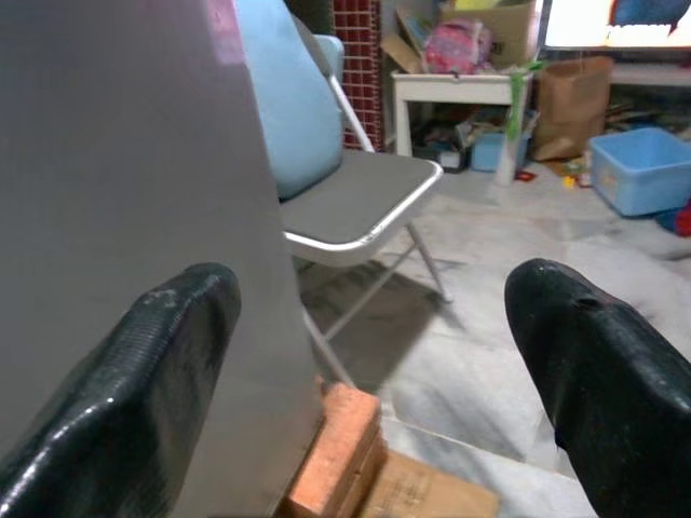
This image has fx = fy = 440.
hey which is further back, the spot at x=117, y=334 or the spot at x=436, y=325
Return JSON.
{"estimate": "spot at x=436, y=325"}
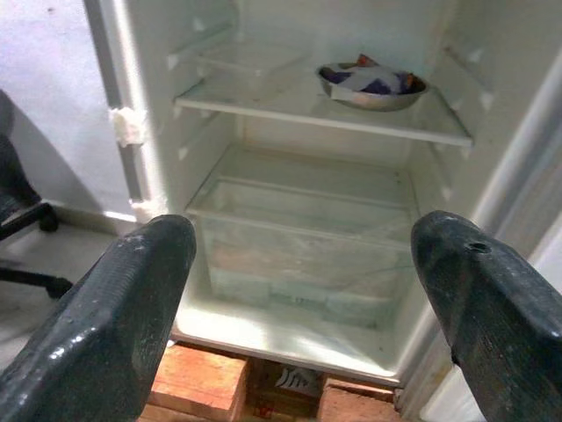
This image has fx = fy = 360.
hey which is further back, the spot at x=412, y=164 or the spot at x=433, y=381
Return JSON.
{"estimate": "spot at x=412, y=164"}
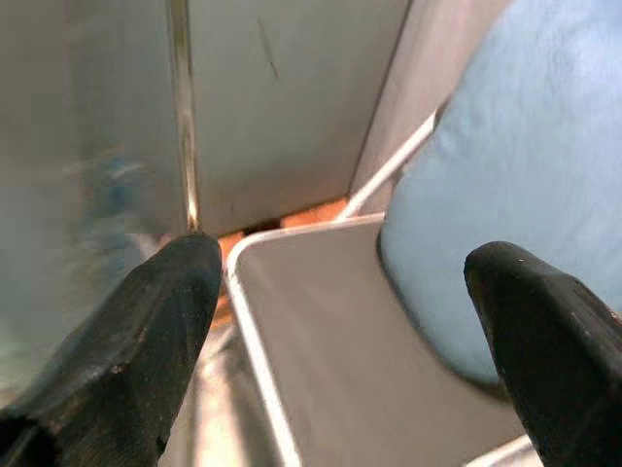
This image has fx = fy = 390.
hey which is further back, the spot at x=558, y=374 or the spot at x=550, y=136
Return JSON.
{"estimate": "spot at x=550, y=136"}
